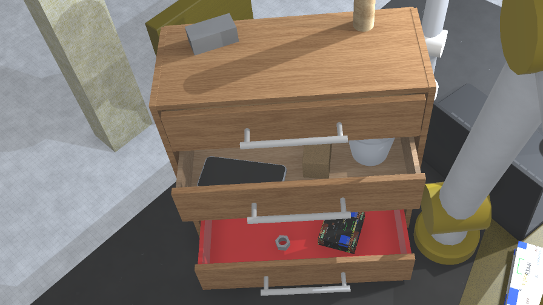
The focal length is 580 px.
what is distance of the box seen at (316, 161) to the camera 38.0 in
How far off is the phone seen at (239, 172) from whoever took this picture? 39.8 in
Farther one, the block seen at (212, 34) or point (242, 231)? point (242, 231)
Is it point (97, 26) or point (244, 292) that's closer to the camera? point (244, 292)
Is point (277, 231) further away from the camera than point (22, 251)? nope
what depth is point (200, 265) at 41.2 in
Not the pixel distance, the real one: how far is the box seen at (316, 161) from the block seen at (212, 34)? 10.5 in
camera to point (442, 226) distance pls 40.0 in
